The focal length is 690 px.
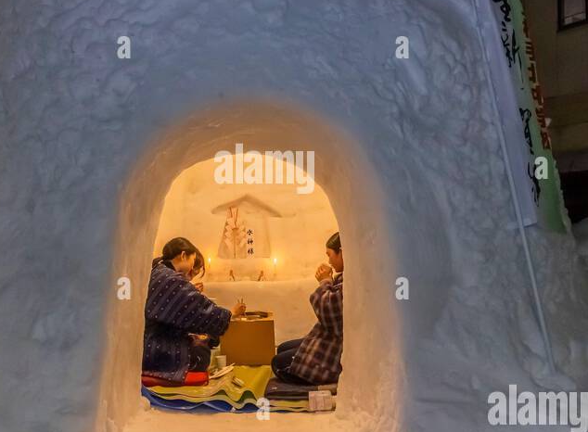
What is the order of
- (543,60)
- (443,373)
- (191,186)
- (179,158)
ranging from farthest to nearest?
(543,60), (191,186), (179,158), (443,373)

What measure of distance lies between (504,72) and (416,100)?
733mm

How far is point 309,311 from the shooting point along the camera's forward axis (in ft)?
27.0

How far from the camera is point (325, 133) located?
13.9 ft

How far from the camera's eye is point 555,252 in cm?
448

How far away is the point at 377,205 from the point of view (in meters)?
4.23

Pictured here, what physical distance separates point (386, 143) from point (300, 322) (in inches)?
176

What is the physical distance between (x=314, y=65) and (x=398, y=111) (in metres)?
0.57

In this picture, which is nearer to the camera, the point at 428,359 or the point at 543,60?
the point at 428,359

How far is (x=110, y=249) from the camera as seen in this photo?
12.8ft

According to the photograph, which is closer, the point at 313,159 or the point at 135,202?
the point at 135,202

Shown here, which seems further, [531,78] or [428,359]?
[531,78]

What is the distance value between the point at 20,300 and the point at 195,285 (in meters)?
2.13

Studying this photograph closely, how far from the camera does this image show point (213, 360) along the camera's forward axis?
6800 mm

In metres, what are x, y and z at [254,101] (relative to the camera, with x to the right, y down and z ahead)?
(-0.24, -0.68, 4.11)

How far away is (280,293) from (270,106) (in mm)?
4389

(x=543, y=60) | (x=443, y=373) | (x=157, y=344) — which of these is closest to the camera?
(x=443, y=373)

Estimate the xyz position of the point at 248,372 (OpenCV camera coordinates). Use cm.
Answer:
(-44, 148, 657)

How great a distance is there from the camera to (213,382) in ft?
19.8

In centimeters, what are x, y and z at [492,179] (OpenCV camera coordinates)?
(120, -22, 426)

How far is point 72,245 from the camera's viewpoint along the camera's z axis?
3.85 metres

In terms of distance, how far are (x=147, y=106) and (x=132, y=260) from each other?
3.34ft

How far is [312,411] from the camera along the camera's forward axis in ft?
17.0
